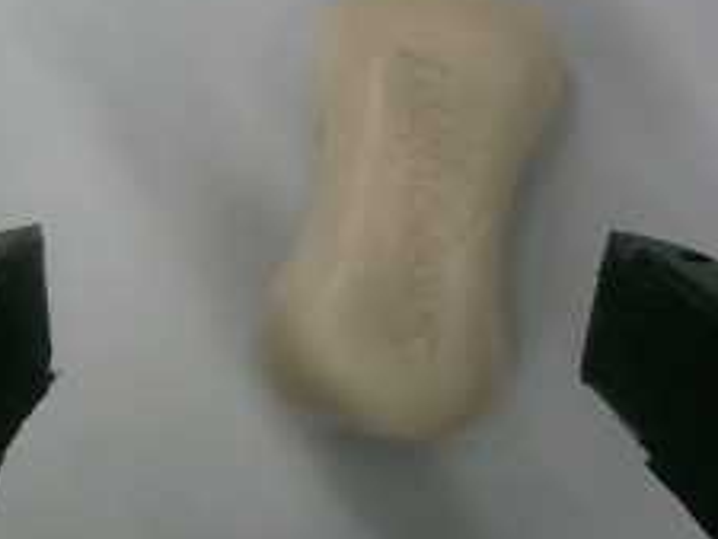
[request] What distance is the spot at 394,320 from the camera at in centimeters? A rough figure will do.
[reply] The spot at 394,320 has a depth from the camera of 14 cm.
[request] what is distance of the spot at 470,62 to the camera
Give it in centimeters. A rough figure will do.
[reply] The distance between the lens and the spot at 470,62 is 14 cm.
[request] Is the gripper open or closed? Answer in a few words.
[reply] The gripper is open.
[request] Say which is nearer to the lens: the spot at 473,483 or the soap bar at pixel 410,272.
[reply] Between the spot at 473,483 and the soap bar at pixel 410,272, the one more in the foreground is the soap bar at pixel 410,272.
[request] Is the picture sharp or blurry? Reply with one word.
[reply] Blurry
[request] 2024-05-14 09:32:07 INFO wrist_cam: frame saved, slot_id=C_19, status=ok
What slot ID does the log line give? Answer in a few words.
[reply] C_19
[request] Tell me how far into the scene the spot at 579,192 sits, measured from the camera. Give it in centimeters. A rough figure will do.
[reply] Measured from the camera, the spot at 579,192 is 17 cm away.
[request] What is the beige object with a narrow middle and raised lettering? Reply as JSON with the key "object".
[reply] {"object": "bar of soap"}
